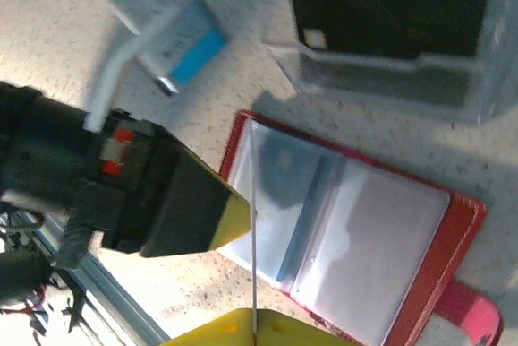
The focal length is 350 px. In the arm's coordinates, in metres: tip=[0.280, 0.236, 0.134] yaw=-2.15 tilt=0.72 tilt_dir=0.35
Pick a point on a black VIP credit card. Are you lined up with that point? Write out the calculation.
Black VIP credit card: pixel (395, 20)
Going straight down, the gripper lands at: (380, 252)
Error right in the image ≈ 0.016 m
Error up in the image ≈ 0.106 m
Image right, in the arm's axes = (cos(yaw), sin(yaw)) = (cos(-2.15), sin(-2.15)) = (-0.547, -0.837)
Image up, in the arm's axes = (-sin(yaw), cos(yaw)) = (0.837, -0.547)
Move = error right × image right + error up × image up = 0.016 × (-0.547, -0.837) + 0.106 × (0.837, -0.547) = (0.080, -0.071) m
Goal = tip + move = (0.280, 0.236) + (0.080, -0.071) = (0.360, 0.165) m
Length of the move = √(0.080² + (-0.071)²) = 0.107 m
Lined up (within 0.02 m)? 0.107 ≥ 0.02, so no
